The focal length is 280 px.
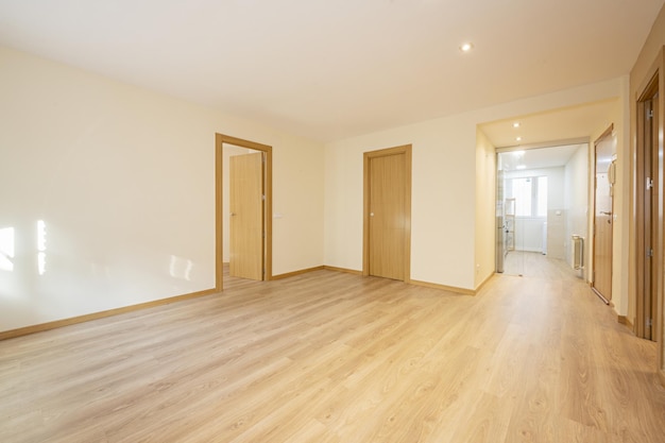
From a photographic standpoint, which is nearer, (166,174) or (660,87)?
(660,87)

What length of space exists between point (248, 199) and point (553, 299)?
4953 millimetres

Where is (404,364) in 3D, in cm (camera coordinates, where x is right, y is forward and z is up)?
(54, 209, -109)

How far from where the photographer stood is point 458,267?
4086mm

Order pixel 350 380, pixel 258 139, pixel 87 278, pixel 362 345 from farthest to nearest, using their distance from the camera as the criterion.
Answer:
pixel 258 139
pixel 87 278
pixel 362 345
pixel 350 380

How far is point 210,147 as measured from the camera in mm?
3953

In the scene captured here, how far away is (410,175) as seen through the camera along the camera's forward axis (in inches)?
181

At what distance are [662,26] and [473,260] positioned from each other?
9.22ft

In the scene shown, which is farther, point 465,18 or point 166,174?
point 166,174

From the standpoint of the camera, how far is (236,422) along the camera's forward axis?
1498mm

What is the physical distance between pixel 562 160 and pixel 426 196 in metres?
3.79

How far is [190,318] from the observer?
304 centimetres

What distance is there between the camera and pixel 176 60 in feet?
8.86

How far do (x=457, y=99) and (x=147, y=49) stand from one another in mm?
3471

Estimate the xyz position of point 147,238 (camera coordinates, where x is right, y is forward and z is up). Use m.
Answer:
(-2.25, 3.35, -0.21)

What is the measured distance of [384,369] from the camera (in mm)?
2031

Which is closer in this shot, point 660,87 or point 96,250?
point 660,87

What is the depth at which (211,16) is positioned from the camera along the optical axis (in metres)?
2.11

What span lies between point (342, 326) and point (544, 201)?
17.2 ft

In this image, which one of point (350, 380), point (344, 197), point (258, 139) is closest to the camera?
point (350, 380)

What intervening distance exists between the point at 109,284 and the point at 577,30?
16.6 feet

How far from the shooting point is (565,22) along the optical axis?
2137mm

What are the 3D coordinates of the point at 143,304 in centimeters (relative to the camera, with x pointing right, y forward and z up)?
(-226, 331, -99)
